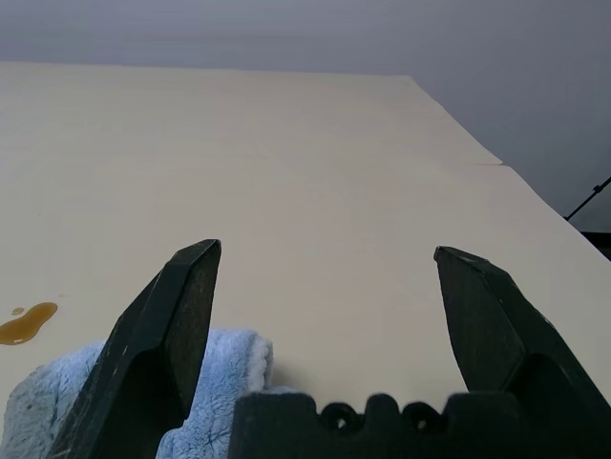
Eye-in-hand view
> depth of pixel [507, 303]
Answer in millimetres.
about 86mm
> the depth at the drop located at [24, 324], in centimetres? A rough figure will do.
about 23cm
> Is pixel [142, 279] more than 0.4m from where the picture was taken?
no
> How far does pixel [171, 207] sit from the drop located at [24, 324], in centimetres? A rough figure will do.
about 14cm
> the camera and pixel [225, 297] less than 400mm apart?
yes
